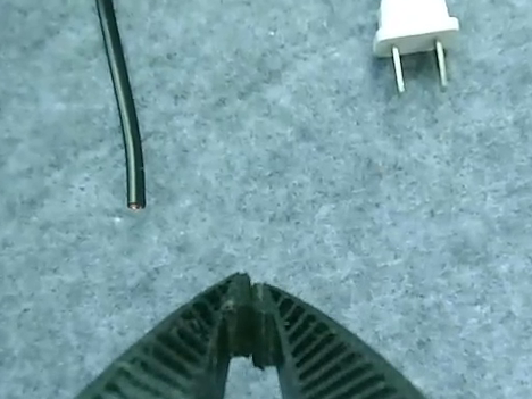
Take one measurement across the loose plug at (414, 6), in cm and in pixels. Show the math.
Real span ≈ 2.0 cm
Opposite edges: (380, 3), (448, 9)
Span in the image = sqrt((448 - 380)^2 + (9 - 3)^2) = 68 px
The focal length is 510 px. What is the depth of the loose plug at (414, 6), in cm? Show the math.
Distance = focal length * real span / span in the image = 510 * 2.0 / 68 = 15.0 cm
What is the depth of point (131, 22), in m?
0.172
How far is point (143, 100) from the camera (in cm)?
16.9
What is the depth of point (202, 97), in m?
0.167
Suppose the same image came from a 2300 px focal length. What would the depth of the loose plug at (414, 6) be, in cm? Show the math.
Distance = focal length * real span / span in the image = 2300 * 2.0 / 68 = 67.6 cm
